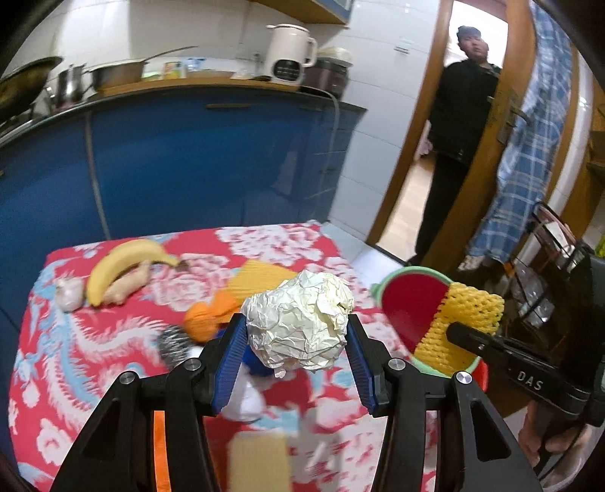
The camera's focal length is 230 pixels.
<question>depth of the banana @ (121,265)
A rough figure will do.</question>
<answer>10 inches</answer>
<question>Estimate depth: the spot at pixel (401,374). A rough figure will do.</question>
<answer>3 inches</answer>
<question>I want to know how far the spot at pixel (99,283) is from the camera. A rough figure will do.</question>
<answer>9 inches</answer>
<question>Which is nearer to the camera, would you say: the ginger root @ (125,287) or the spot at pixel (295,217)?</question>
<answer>The ginger root @ (125,287)</answer>
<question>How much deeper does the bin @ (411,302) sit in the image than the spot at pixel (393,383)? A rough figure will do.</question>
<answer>16 inches</answer>
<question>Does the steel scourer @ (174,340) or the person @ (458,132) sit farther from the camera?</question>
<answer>The person</answer>
